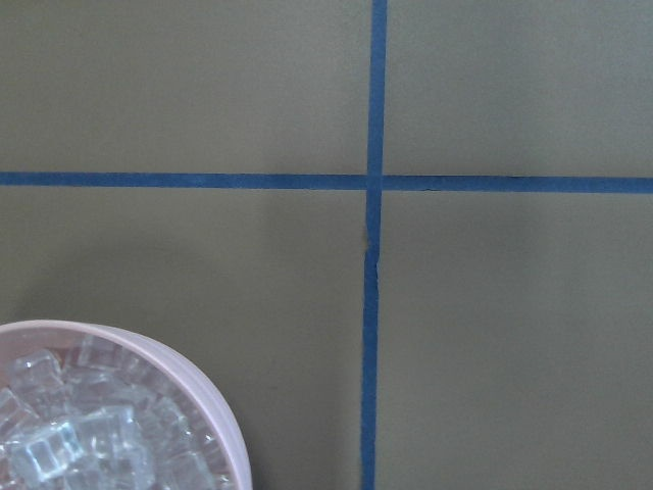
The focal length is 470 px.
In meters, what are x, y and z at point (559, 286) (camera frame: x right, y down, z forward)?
(0.147, 0.027, 0.300)

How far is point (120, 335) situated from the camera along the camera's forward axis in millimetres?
231

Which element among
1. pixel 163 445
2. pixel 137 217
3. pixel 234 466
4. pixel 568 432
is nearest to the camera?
pixel 234 466

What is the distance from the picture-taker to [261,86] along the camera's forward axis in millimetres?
325

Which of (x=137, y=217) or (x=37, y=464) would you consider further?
(x=137, y=217)

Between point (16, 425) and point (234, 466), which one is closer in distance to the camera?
point (234, 466)

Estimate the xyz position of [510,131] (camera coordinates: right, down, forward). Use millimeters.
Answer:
(118, -73, 306)

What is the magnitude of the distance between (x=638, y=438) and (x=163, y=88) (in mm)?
388

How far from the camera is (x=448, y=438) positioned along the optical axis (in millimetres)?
305

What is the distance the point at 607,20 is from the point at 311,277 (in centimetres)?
25.2

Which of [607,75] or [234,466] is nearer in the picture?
[234,466]

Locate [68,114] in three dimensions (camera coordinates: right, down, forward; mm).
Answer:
(-187, -93, 340)

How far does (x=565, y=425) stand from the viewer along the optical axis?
29.7 centimetres

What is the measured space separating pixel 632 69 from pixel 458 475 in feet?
0.924

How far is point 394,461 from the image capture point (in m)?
0.308

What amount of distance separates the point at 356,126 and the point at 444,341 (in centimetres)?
15.4

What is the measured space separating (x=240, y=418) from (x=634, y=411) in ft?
0.828

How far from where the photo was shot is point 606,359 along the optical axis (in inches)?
11.64

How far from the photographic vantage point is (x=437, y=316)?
12.12 inches

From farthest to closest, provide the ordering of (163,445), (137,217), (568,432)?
(137,217), (568,432), (163,445)

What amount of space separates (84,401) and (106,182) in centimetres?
15.0

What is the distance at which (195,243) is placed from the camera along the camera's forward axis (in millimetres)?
327

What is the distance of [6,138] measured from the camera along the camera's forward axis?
345 millimetres
